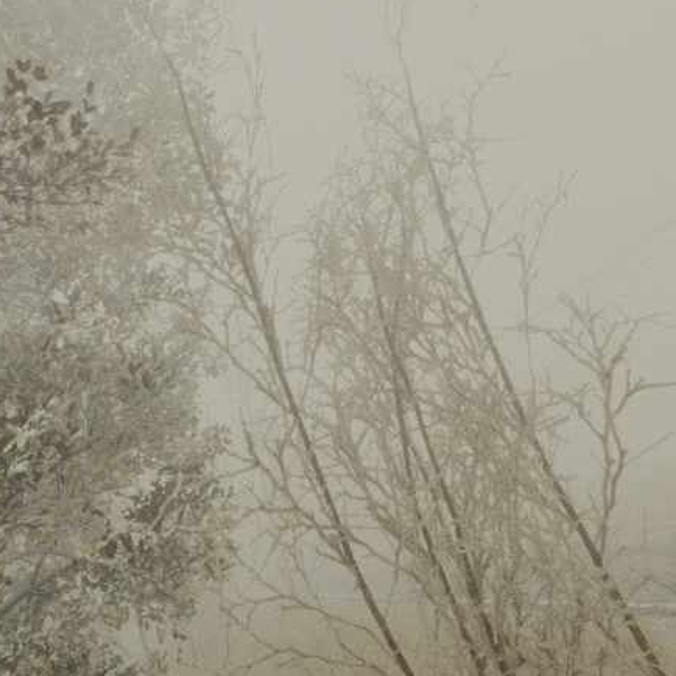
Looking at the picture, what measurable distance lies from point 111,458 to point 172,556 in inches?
126

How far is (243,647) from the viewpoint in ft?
65.5

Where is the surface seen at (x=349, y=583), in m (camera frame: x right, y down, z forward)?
(0.45, 14.34, 29.65)

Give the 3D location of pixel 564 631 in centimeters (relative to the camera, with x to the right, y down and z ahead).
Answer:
(240, 318, 580)

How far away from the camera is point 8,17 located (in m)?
7.59

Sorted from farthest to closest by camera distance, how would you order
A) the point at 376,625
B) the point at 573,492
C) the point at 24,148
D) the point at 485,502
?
the point at 573,492 > the point at 376,625 > the point at 485,502 > the point at 24,148

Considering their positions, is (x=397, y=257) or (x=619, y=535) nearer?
(x=397, y=257)

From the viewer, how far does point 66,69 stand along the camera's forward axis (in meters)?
8.10

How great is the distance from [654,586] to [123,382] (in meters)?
12.7

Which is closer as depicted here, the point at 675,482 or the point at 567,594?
the point at 567,594

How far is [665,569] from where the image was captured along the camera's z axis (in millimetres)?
13256

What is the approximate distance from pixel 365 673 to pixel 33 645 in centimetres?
825

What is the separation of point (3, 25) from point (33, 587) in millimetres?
9243

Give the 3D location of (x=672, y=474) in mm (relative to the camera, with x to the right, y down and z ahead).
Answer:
(17370, 7197, 28919)

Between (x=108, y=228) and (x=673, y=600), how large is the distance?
13.6 m

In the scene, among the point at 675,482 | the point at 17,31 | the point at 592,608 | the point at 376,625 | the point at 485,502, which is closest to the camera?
the point at 592,608

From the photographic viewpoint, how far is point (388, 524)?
7.11m

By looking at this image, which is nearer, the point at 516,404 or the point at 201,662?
the point at 516,404

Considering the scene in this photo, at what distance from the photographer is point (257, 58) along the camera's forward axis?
20.6ft

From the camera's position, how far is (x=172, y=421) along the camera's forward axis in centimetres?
1036

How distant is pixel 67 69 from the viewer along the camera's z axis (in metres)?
8.13

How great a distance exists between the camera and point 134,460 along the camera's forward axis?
9554mm
